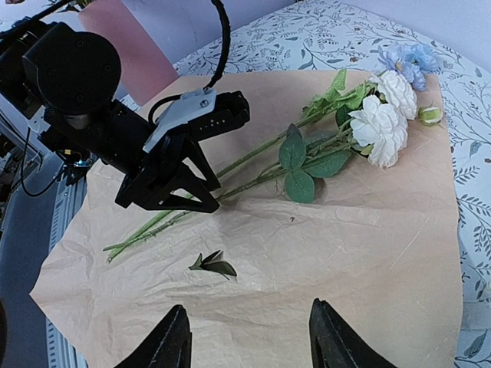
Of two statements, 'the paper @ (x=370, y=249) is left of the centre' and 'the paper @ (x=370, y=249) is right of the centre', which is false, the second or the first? the first
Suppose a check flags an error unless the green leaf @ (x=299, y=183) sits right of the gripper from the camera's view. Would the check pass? yes
